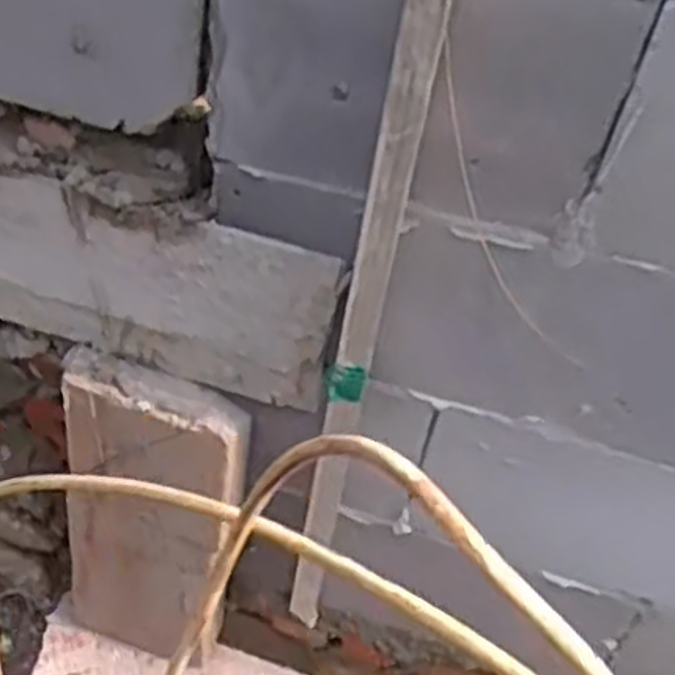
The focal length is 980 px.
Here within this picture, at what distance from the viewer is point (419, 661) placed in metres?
1.261

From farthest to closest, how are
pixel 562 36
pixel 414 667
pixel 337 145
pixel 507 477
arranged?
pixel 414 667, pixel 507 477, pixel 337 145, pixel 562 36

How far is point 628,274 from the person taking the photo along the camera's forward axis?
88.0 cm

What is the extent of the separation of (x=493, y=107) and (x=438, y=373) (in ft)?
0.874

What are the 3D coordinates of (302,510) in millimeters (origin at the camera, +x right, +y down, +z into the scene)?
(-41, 201, 1134)

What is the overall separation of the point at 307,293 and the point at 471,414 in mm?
205

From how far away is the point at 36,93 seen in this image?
2.958 ft

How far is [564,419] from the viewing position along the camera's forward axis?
983mm

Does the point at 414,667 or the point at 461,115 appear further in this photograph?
the point at 414,667

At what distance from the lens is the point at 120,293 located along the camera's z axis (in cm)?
99.0

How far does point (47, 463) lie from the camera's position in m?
1.224

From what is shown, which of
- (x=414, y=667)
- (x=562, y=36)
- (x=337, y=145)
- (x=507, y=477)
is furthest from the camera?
(x=414, y=667)

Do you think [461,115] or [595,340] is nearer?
[461,115]

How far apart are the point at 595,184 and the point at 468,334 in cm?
18.1

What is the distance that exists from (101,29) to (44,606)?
85.8 centimetres

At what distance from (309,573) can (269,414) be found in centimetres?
25.4

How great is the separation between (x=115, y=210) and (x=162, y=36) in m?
0.168

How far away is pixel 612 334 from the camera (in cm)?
91.8

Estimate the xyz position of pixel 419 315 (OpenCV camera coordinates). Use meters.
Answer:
(0.070, -0.017, 0.943)

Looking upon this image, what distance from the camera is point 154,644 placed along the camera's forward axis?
1.269 metres

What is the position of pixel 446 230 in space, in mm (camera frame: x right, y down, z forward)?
(86, -87, 883)

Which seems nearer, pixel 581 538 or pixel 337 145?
pixel 337 145

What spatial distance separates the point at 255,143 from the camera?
2.894ft
